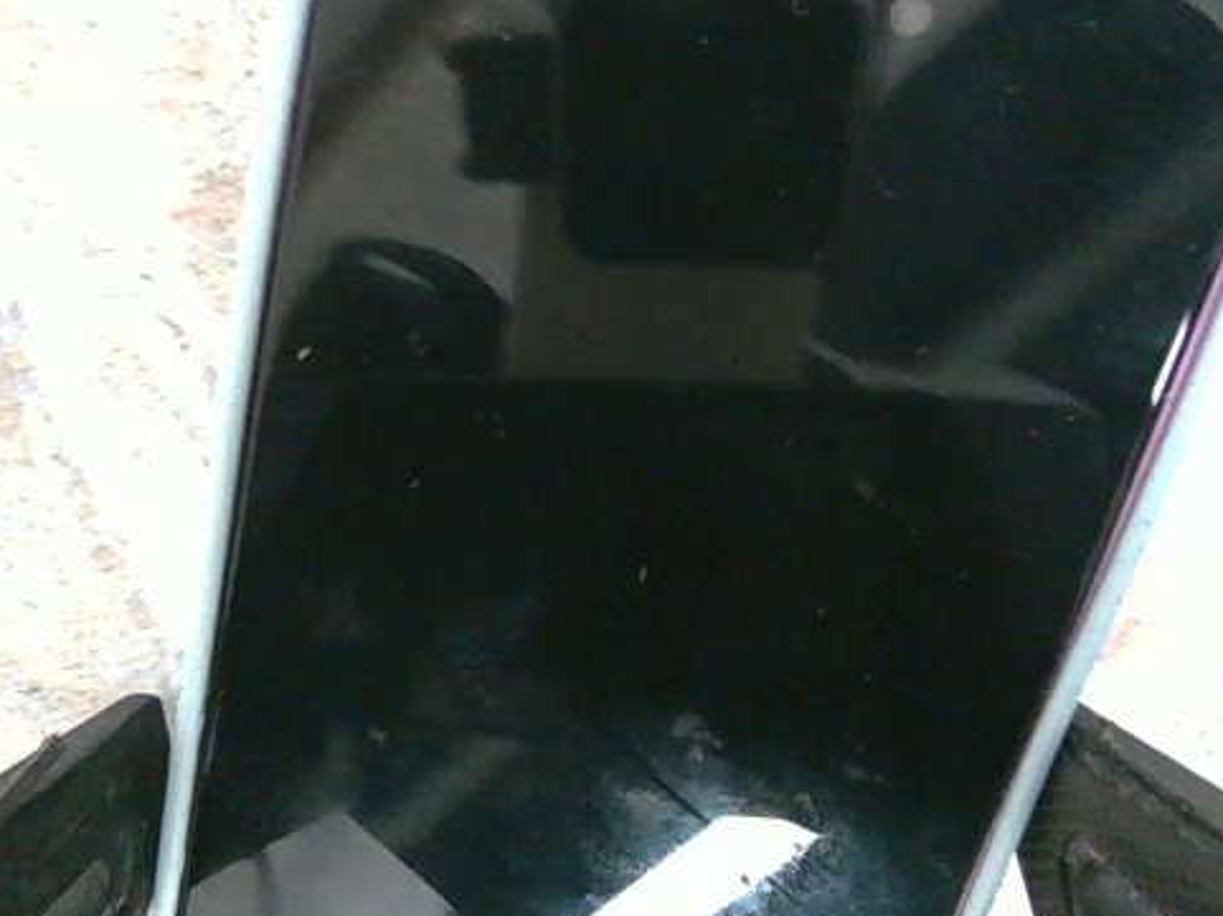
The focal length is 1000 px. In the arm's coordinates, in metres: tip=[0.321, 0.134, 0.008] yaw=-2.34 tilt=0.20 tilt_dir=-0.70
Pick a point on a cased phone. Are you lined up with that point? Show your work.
Cased phone: pixel (693, 412)
Spot straight below the gripper: (596, 750)
Gap right in the image ≈ 0.008 m
Gap up in the image ≈ 0.033 m
Image right, in the arm's axes = (cos(yaw), sin(yaw)) = (cos(-2.34), sin(-2.34)) = (-0.696, -0.718)
Image up, in the arm's axes = (-sin(yaw), cos(yaw)) = (0.718, -0.696)
Move = gap right × image right + gap up × image up = 0.008 × (-0.696, -0.718) + 0.033 × (0.718, -0.696) = (0.018, -0.029) m
Goal = tip + move = (0.321, 0.134) + (0.018, -0.029) = (0.339, 0.105) m
Distance to move = √(0.018² + (-0.029)²) = 0.034 m
Lined up (within 0.02 m)? 0.034 ≥ 0.02, so no
